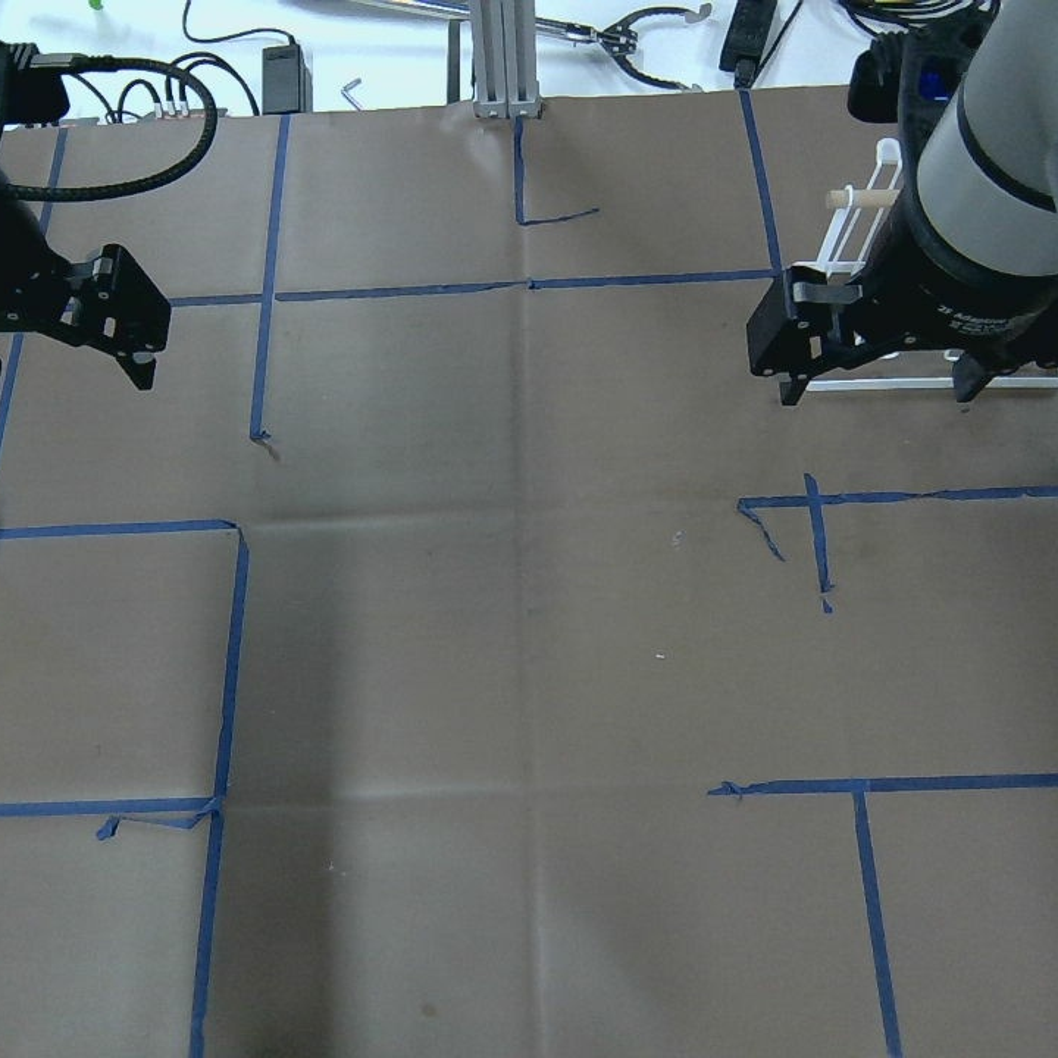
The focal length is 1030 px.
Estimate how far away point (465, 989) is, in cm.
73.5
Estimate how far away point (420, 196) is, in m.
1.039
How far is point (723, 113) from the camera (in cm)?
105.6
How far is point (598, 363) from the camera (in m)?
0.944
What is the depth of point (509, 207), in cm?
102.8
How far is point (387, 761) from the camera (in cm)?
80.1
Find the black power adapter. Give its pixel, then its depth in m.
(287, 83), 1.203 m
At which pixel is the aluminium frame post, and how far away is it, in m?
(507, 85), 1.032 m
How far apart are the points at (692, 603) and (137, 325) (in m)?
0.494
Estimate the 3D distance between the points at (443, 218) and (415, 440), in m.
0.254
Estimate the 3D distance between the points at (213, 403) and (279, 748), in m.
0.333
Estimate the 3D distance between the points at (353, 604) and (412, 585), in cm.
5.2
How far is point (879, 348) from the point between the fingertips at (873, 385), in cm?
8.4
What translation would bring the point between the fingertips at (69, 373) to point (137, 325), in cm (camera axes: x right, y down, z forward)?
6.5, -1.4, -7.2
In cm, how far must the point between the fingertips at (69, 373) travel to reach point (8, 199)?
15.0
